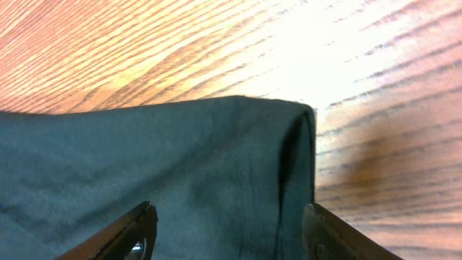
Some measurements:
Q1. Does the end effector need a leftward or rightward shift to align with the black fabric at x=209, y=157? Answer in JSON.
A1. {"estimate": "left"}

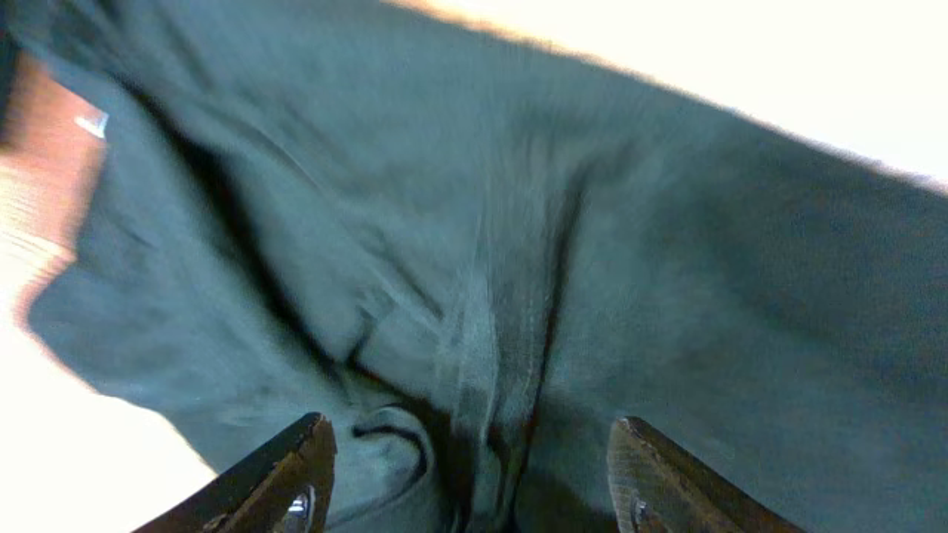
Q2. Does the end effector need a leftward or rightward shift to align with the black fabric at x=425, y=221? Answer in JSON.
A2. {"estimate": "left"}

